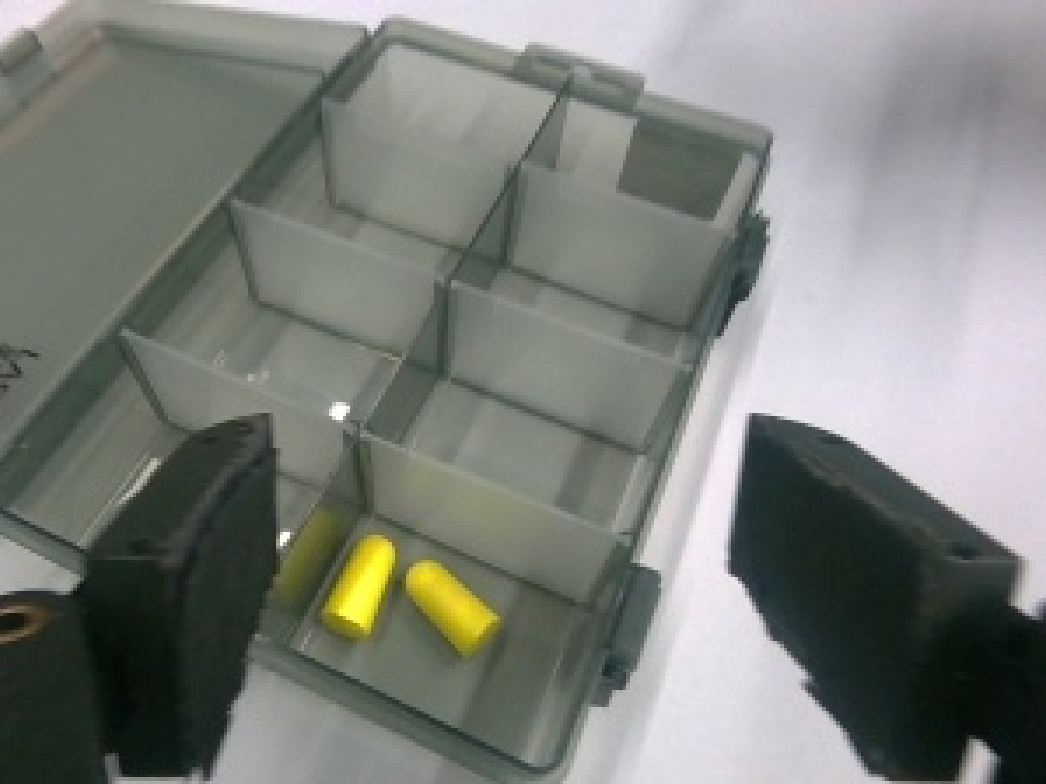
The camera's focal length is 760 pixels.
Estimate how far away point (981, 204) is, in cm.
27.7
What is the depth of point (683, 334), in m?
0.240
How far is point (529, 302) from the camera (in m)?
0.243
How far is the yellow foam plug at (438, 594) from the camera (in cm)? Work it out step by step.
Physical span ≈ 2.5 cm
Opposite edges: (411, 567), (486, 642)
Span in the image = √((486 − 411)² + (642 − 567)²) = 106 px
Distance from the camera = focal length × physical span ÷ span in the image = 760 × 2.5 ÷ 106 = 17.9 cm
